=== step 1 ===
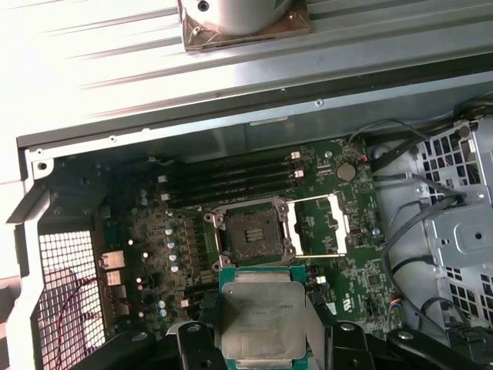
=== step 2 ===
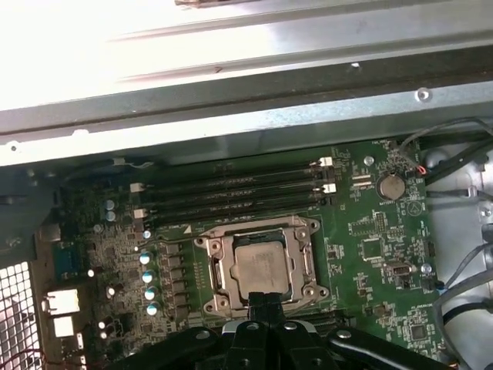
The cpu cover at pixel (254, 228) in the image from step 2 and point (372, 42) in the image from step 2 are 20 cm apart.
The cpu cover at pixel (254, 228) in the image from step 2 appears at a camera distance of 25 cm.
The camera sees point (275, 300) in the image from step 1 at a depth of 16 cm.
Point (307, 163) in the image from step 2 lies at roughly 25 cm from the camera.
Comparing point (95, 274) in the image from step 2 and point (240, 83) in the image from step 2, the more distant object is point (95, 274) in the image from step 2.
